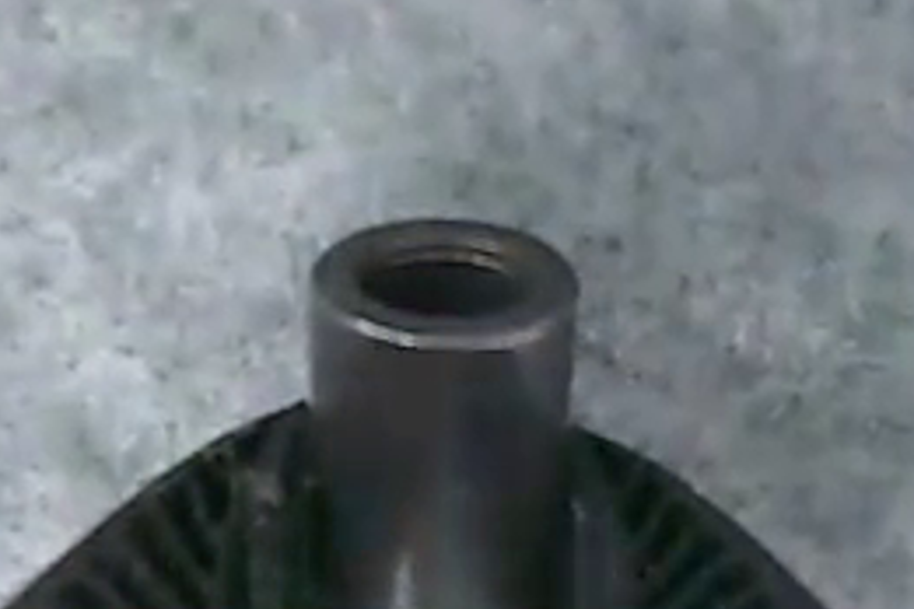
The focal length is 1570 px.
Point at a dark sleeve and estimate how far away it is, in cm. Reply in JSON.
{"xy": [435, 390], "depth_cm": 10.4}
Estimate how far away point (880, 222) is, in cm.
12.5
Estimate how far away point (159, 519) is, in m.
0.108
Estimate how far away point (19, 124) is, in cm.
12.1
